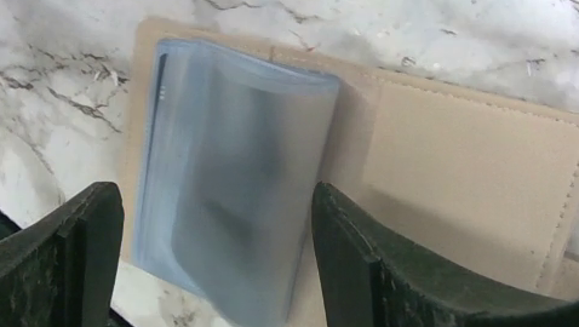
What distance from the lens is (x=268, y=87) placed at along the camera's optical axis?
0.540ft

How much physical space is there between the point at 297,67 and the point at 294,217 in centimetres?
5.0

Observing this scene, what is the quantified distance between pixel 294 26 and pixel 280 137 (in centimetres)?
4.3

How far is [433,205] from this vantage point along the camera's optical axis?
0.581 feet

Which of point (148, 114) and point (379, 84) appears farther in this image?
point (148, 114)

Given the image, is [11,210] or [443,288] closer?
[443,288]

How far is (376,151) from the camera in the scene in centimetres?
18.0

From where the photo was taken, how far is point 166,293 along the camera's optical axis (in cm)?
22.7

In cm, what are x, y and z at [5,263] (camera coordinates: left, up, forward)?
(4.7, -1.7, 8.4)

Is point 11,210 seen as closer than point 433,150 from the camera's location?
No

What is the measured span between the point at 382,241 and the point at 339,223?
14mm

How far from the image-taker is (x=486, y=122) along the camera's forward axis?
166 mm

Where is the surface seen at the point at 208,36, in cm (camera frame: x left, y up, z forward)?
(3.1, 4.8, 19.3)

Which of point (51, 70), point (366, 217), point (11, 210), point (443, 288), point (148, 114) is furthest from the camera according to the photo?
point (11, 210)

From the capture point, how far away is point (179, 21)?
19.7cm

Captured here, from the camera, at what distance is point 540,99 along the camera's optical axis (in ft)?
0.524

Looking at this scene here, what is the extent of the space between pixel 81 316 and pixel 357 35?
0.119m

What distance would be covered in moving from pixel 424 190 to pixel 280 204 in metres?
0.047

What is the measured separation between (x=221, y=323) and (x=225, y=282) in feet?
0.141

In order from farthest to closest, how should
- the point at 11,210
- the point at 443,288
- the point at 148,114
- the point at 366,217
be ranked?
the point at 11,210, the point at 148,114, the point at 366,217, the point at 443,288

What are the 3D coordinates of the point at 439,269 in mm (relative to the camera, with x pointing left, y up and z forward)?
(-24, -17, 88)

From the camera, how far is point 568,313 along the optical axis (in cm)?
4.3

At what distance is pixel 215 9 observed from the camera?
0.624 feet
